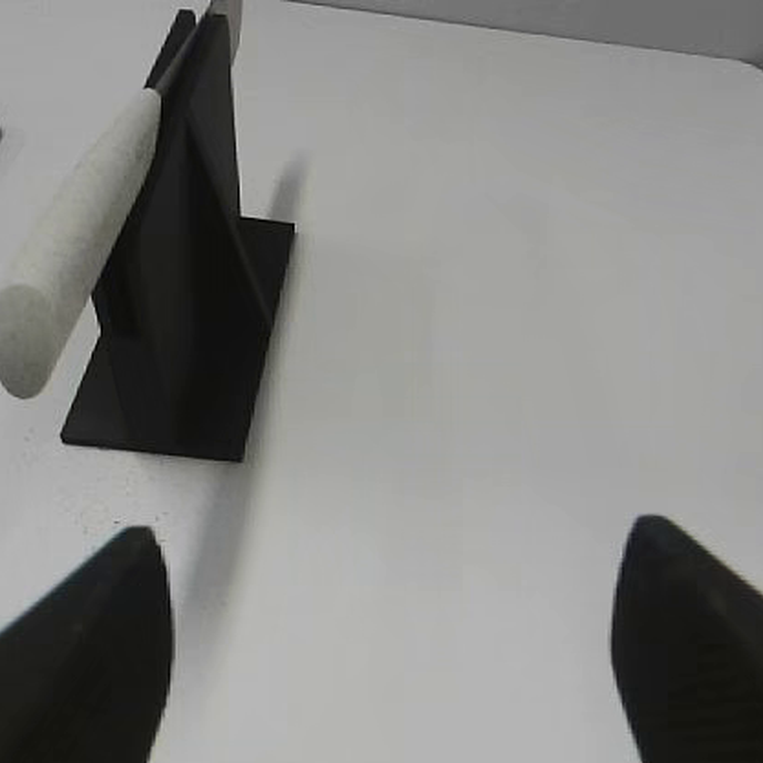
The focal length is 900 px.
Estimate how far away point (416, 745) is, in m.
0.327
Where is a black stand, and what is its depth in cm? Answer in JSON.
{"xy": [187, 293], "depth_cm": 38.2}
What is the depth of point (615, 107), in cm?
60.8
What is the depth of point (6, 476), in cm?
38.0
